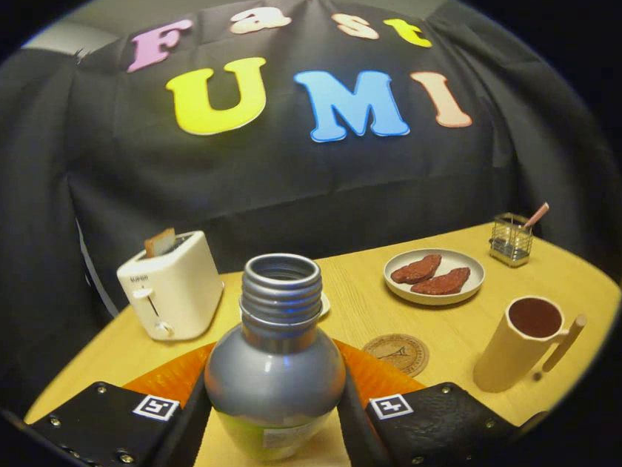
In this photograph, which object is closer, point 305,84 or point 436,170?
point 305,84

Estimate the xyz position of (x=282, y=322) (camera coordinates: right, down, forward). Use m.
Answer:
(-0.010, 0.036, 0.082)

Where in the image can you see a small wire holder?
(510, 240)

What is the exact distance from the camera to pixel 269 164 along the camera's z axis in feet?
2.039

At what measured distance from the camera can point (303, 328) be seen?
0.086 metres

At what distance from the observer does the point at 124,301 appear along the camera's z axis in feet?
2.131

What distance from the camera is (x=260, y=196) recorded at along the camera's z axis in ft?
2.087

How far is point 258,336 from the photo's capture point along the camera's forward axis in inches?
3.33

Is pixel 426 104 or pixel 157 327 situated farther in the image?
pixel 426 104

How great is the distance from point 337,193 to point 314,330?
1.976 ft

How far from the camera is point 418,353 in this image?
0.262 m

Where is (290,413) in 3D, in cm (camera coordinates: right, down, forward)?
(-0.5, 8.4, 7.3)

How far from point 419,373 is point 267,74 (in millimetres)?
850

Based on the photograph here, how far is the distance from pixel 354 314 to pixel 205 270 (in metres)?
0.283

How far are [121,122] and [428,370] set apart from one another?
3.258ft

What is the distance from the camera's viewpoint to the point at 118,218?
0.578m

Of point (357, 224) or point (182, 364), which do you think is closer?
point (182, 364)

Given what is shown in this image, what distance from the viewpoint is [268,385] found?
7.7 cm

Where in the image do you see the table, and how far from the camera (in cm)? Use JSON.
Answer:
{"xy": [454, 328], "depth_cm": 29.0}
